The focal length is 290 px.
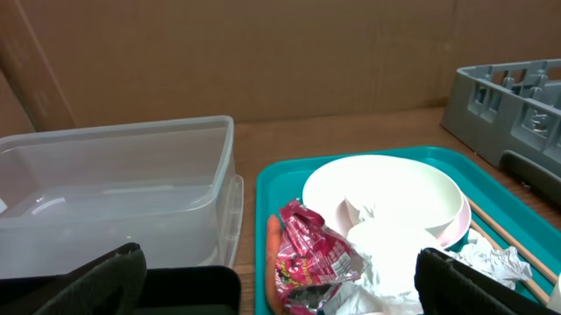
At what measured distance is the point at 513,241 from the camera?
28.2 centimetres

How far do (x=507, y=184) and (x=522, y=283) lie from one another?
0.567ft

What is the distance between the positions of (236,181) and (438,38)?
470 mm

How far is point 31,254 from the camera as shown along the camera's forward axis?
254 mm

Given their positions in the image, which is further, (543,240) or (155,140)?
(155,140)

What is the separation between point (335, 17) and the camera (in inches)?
20.39

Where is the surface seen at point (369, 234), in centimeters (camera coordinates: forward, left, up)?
(24.0, -7.5, -6.5)

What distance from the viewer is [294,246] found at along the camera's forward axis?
0.913 feet

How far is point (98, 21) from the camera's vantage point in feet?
1.679

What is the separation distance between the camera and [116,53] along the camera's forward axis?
0.539 meters

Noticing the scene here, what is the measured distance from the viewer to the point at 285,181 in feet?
1.358

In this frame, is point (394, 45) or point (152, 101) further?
point (152, 101)

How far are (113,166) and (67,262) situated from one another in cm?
17.2

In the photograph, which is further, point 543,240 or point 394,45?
point 394,45

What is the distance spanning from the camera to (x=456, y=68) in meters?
0.569

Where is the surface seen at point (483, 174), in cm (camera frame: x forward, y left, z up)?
(36.6, -26.2, -2.1)

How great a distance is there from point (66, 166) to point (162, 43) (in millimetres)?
276
